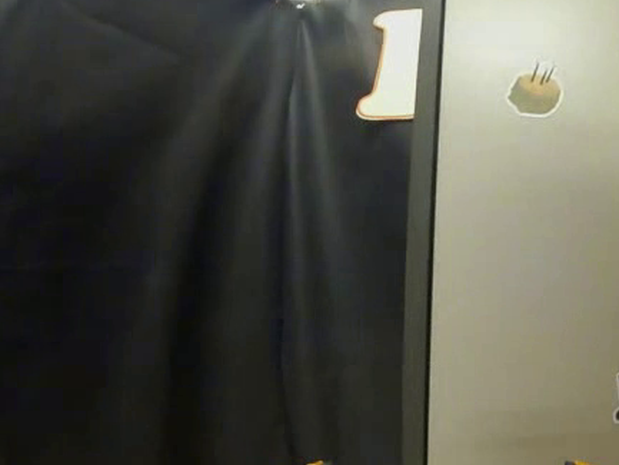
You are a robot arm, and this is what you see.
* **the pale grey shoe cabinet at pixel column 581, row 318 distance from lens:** 0.232 m.
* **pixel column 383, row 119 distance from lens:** 0.861 m.
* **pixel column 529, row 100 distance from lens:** 0.256 m.
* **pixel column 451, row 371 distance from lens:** 0.263 m.
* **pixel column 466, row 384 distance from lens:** 0.258 m.
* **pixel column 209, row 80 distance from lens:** 0.741 m.
